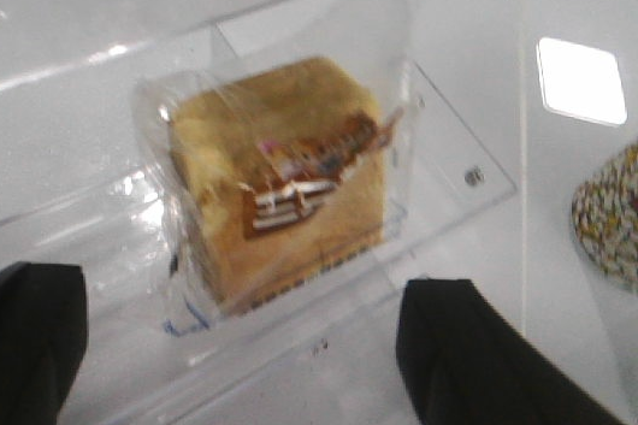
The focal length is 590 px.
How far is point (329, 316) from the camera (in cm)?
35.0
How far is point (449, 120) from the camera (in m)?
0.442
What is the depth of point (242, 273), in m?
0.206
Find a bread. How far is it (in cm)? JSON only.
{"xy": [248, 124], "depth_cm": 19.3}
